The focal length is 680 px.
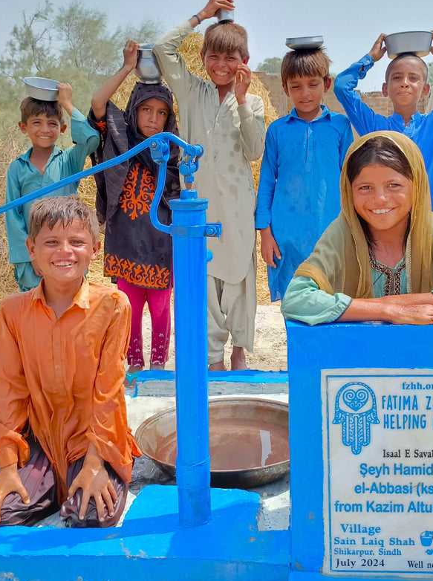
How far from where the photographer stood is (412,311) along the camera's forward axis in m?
1.85

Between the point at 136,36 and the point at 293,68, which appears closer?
the point at 293,68

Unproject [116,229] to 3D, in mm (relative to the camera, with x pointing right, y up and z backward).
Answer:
(-536, 331, -3674)

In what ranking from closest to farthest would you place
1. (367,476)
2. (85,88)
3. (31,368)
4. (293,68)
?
(367,476)
(31,368)
(293,68)
(85,88)

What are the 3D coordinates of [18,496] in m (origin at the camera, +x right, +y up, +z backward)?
(-0.68, -0.70, -2.34)

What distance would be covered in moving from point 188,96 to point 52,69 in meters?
15.9

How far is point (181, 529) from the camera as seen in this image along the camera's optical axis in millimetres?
2200

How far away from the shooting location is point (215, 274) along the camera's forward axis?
372 centimetres

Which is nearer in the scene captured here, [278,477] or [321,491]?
[321,491]

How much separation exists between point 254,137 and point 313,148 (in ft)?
1.03

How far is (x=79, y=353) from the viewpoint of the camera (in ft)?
7.84

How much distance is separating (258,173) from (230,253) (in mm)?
5301

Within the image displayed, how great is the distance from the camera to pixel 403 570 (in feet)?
6.32

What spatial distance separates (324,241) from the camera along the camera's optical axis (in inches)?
84.4

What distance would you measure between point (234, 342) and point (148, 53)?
1642 millimetres

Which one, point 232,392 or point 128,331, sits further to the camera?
point 232,392

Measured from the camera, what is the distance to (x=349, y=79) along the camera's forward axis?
334 centimetres

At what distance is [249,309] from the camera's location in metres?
3.79

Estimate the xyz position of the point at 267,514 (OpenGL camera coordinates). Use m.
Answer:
(0.18, -0.78, -2.36)

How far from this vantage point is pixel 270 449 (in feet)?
9.68

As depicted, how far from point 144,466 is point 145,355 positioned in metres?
1.95

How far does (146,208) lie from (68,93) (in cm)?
69

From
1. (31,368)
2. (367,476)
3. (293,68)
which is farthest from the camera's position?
(293,68)
